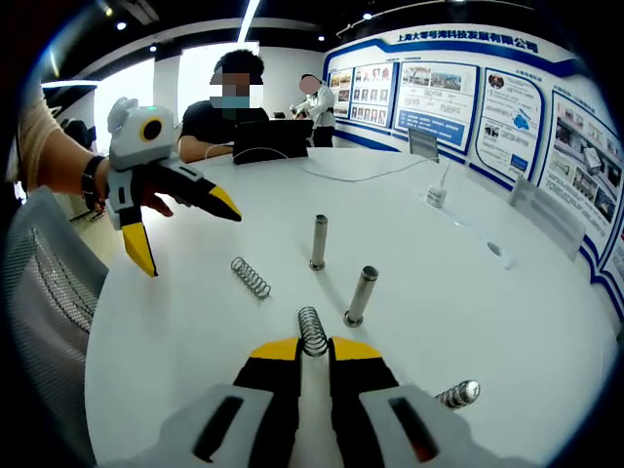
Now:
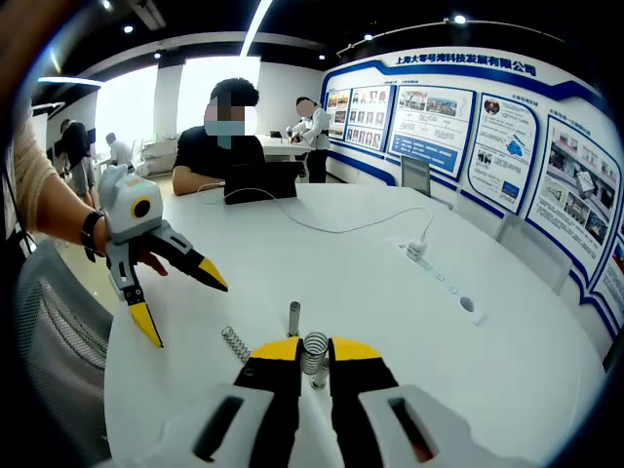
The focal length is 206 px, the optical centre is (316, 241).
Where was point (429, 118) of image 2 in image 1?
[434, 93]
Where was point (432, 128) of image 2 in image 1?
[437, 102]
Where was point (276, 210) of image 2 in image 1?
[288, 166]
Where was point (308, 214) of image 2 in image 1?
[321, 168]
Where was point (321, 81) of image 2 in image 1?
[322, 62]
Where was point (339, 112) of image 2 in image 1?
[343, 91]
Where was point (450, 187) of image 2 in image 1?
[459, 161]
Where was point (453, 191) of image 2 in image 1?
[462, 164]
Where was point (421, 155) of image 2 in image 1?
[428, 129]
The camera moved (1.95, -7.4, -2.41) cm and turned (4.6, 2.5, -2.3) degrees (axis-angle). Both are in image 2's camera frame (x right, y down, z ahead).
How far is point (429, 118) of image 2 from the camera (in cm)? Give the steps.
In image 1: (434, 93)
Lens distortion: too large to triangulate
Depth by eye ≈ 181.3 cm
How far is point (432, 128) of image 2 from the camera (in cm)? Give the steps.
In image 1: (437, 102)
Lens distortion: too large to triangulate
Depth by eye ≈ 182.4 cm
